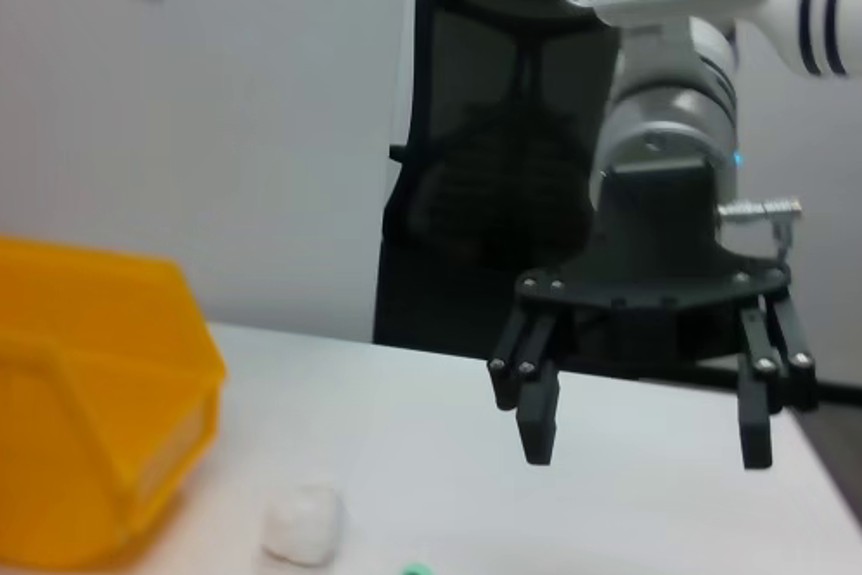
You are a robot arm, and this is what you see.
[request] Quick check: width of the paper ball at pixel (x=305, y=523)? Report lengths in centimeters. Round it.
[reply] 4 cm
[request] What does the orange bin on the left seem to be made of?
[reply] Smooth plastic
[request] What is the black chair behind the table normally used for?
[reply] It is normally used for sitting on.
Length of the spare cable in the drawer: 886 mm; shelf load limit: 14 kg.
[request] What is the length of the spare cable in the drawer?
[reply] The spare cable in the drawer is 886 mm long.
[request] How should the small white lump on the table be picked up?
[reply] Gently, with a light grip
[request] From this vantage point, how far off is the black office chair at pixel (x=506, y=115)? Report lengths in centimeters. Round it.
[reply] 216 cm
